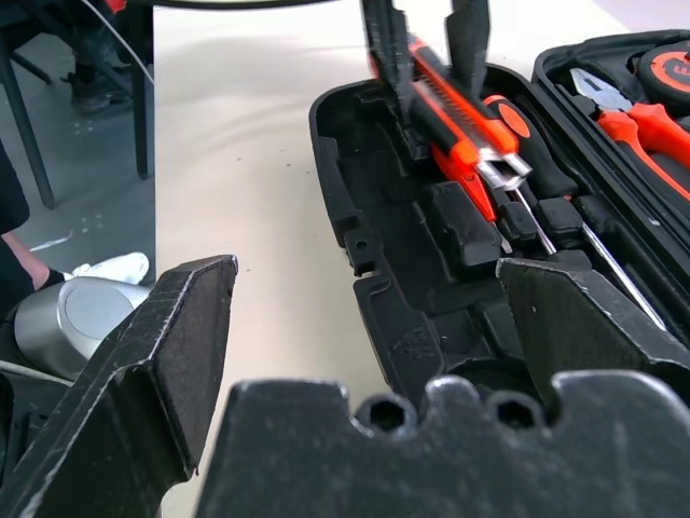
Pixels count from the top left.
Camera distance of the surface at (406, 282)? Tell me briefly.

I'd say 8.2 in.

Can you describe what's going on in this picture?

A black gripper holds a red and black hand tool above an open black tool case on a pale table, with another gripper's jaws in the foreground.

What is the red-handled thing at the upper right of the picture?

It's a pair of pliers with red handles.

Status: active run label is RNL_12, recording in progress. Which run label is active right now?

The active run label is RNL_12.

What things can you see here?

Black grippers, a tool case, red-handled pliers, screwdrivers, a pale table, a white shoe

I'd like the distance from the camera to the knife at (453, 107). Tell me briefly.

9.0 in.

